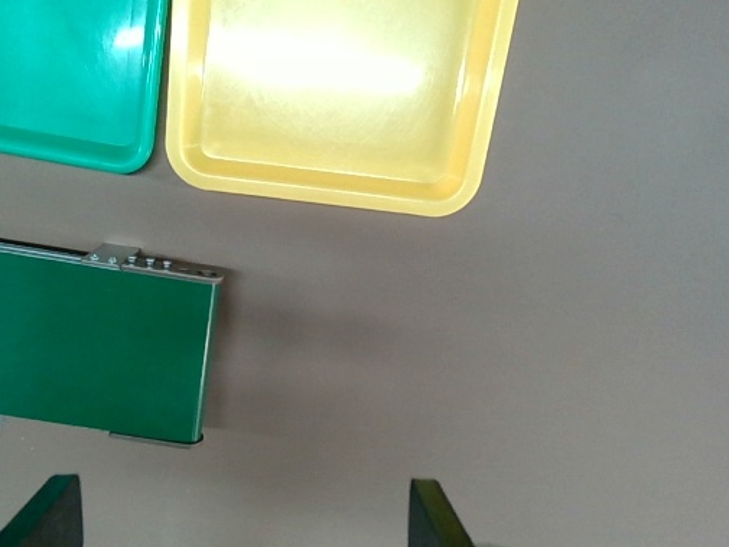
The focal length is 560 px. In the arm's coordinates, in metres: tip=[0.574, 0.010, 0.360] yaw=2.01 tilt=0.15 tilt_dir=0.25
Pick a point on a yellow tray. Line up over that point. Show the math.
Yellow tray: pixel (337, 67)
Going straight down, the gripper lands at: (282, 252)
Error right in the image ≈ 0.047 m
Error up in the image ≈ 0.159 m
Image right, in the arm's axes = (cos(yaw), sin(yaw)) = (cos(2.01), sin(2.01)) = (-0.425, 0.905)
Image up, in the arm's axes = (-sin(yaw), cos(yaw)) = (-0.905, -0.425)
Move = error right × image right + error up × image up = 0.047 × (-0.425, 0.905) + 0.159 × (-0.905, -0.425) = (-0.164, -0.025) m
New position = tip + move = (0.574, 0.010) + (-0.164, -0.025) = (0.410, -0.015) m
Length of the move = √((-0.164)² + (-0.025)²) = 0.166 m
Lined up already (within 0.02 m)? 0.166 ≥ 0.02, so no
